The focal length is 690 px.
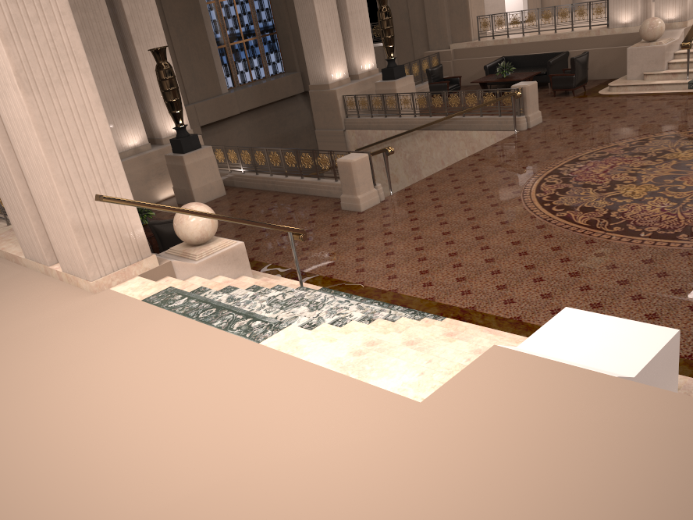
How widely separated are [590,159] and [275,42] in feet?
53.2

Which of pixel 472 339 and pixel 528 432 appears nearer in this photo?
pixel 528 432

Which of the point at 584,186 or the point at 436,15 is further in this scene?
the point at 436,15

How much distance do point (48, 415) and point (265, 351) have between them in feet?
5.11

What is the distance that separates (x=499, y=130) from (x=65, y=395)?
11155mm

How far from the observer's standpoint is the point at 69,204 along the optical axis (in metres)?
6.49

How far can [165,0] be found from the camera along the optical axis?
69.2 ft

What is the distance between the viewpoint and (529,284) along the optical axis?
742 centimetres

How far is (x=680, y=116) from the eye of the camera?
12569mm

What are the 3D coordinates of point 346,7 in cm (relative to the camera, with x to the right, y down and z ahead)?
(-1, -604, 1722)

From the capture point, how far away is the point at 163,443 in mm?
4090

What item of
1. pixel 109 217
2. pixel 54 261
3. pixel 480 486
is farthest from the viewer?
pixel 54 261

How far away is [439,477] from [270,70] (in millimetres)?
23063

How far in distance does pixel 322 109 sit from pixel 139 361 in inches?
517

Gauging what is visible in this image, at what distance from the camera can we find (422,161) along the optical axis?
15848 millimetres

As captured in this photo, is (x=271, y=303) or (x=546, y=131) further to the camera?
(x=546, y=131)

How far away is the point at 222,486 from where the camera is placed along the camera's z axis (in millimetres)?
3601

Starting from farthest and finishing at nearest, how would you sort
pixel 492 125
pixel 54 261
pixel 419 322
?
pixel 492 125, pixel 54 261, pixel 419 322

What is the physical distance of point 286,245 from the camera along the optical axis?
33.0 feet

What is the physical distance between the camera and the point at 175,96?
1271 cm

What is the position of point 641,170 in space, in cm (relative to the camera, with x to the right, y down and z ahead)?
(431, -129, 1025)

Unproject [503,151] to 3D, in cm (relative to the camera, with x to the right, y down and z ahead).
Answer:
(283, -194, 1265)

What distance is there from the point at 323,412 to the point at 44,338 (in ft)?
10.3
